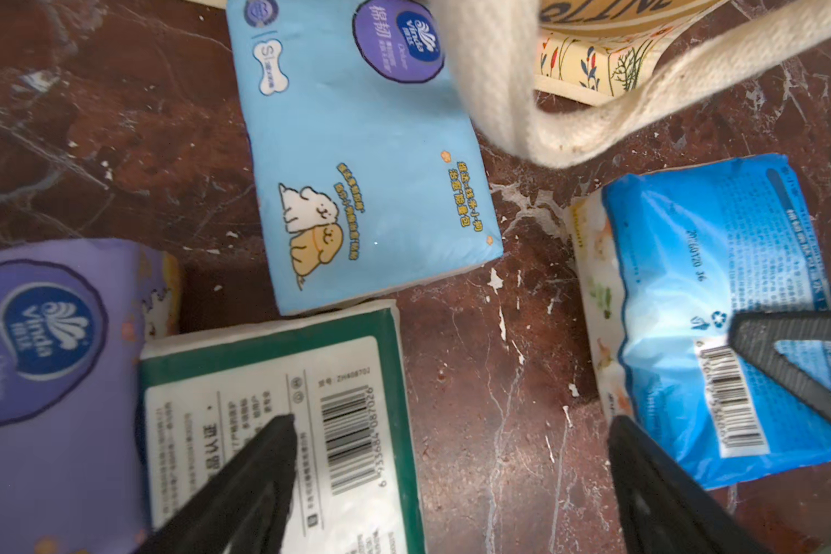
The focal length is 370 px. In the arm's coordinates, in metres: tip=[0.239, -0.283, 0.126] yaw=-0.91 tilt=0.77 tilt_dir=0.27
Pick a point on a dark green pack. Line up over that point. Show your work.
Dark green pack: pixel (343, 378)
Where the gripper would land: (404, 396)
Gap right in the image: about -0.024 m
Gap up in the image: about 0.008 m
Image right, in the arm's axes = (cos(yaw), sin(yaw)) = (cos(-0.91), sin(-0.91)) = (0.614, -0.790)
Image up, in the arm's axes = (-sin(yaw), cos(yaw)) = (0.790, 0.614)
Move = gap right * image right + gap up * image up = -0.024 * (0.614, -0.790) + 0.008 * (0.790, 0.614) = (-0.008, 0.024) m
New position = tip + move = (0.239, -0.283) + (-0.008, 0.024) = (0.231, -0.259) m
Distance to move = sqrt((-0.008)^2 + 0.024^2) = 0.025 m
Already lined up (within 0.02 m)? 0.025 >= 0.02, so no
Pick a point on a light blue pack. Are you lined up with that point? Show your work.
Light blue pack: pixel (364, 144)
Where the gripper would land: (404, 396)
Gap right in the image: about -0.021 m
Gap up in the image: about 0.096 m
Image right, in the arm's axes = (cos(yaw), sin(yaw)) = (cos(-0.91), sin(-0.91)) = (0.614, -0.790)
Image up, in the arm's axes = (-sin(yaw), cos(yaw)) = (0.790, 0.614)
Move = gap right * image right + gap up * image up = -0.021 * (0.614, -0.790) + 0.096 * (0.790, 0.614) = (0.063, 0.076) m
New position = tip + move = (0.239, -0.283) + (0.063, 0.076) = (0.302, -0.207) m
Distance to move = sqrt(0.063^2 + 0.076^2) = 0.099 m
Lined up (within 0.02 m)? 0.099 >= 0.02, so no
